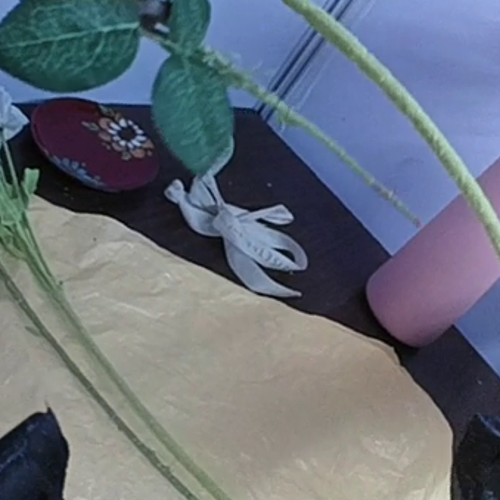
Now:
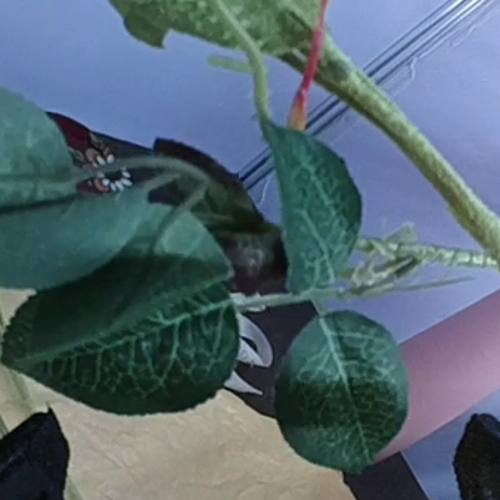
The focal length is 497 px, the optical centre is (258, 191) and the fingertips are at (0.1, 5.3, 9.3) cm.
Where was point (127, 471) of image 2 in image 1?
[182, 377]
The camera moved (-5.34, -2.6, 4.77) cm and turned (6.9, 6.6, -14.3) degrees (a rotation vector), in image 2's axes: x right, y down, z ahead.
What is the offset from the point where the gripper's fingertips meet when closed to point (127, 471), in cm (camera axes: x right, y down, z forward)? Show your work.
Match in image 1: (182, 377)
Lens distortion: too large to triangulate
Depth by eye ~ 30.1 cm
Right of the camera ~ -9.1 cm
Down from the camera ~ 19.5 cm
From the fingertips = (right, down, depth) - fingertips = (-9.1, 19.5, 30.1) - (0.1, 5.3, 9.3) = (-9.2, 14.2, 20.8) cm
Between the fingers? no
